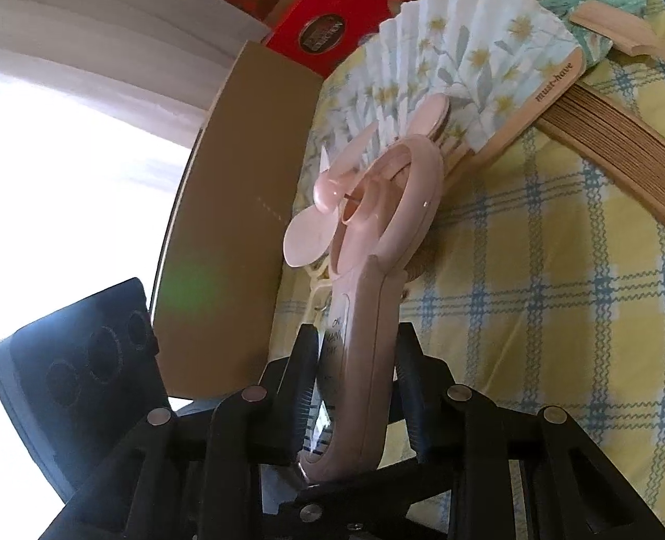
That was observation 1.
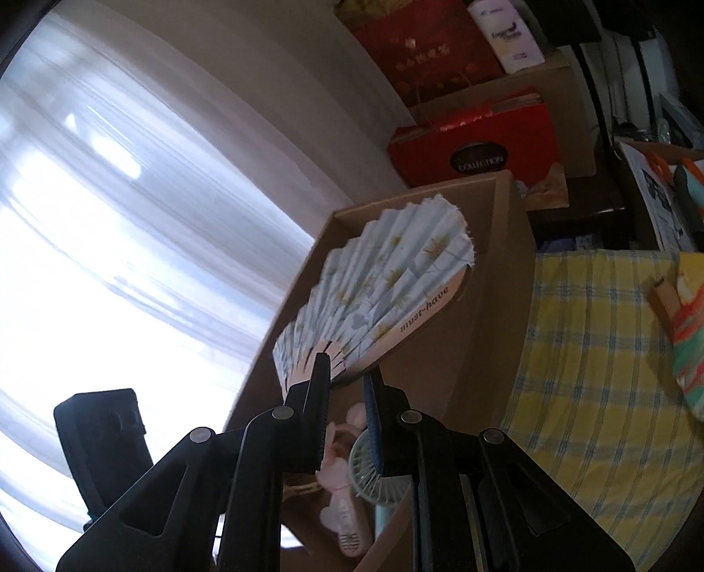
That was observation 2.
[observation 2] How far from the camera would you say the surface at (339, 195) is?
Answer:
339 mm
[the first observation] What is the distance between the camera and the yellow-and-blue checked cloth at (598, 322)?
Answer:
87 mm
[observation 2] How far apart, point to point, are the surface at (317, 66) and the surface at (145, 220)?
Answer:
333 mm
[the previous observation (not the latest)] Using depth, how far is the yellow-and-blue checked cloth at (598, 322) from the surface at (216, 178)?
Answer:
299 mm
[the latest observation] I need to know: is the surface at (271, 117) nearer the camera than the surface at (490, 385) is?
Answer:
no
